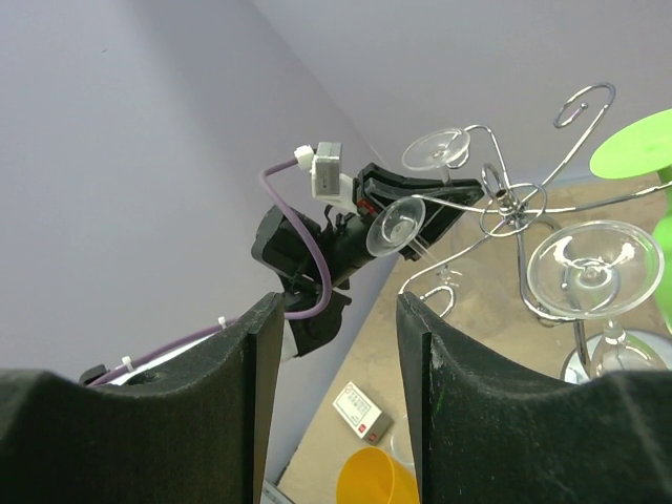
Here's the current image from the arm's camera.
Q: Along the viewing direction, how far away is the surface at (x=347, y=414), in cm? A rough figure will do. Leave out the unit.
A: 72
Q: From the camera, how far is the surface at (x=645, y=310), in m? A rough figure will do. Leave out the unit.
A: 0.53
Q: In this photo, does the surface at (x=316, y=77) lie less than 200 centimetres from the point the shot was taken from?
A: yep
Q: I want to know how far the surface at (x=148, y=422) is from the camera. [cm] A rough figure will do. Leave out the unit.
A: 5
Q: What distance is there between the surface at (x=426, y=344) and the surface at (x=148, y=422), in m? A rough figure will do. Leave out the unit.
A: 0.07
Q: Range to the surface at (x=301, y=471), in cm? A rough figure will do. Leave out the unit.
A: 75
